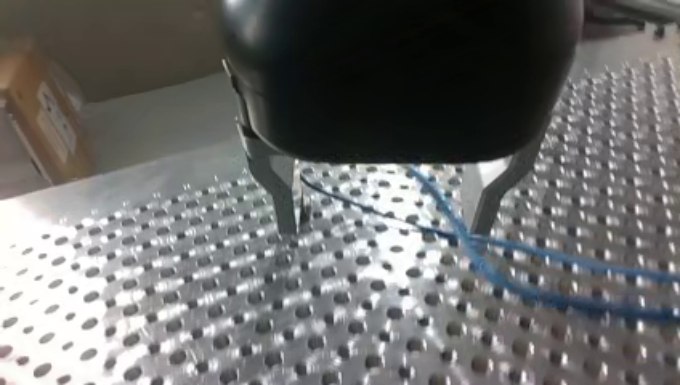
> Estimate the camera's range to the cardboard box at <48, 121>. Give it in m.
Around 1.454 m.
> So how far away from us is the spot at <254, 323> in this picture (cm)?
Around 23.4 cm.
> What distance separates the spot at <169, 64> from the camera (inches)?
Around 92.0 in.
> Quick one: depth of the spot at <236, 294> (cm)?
Around 25.0 cm.
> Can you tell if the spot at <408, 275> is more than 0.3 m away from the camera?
No.
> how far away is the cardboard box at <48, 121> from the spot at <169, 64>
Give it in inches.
Around 38.6 in.
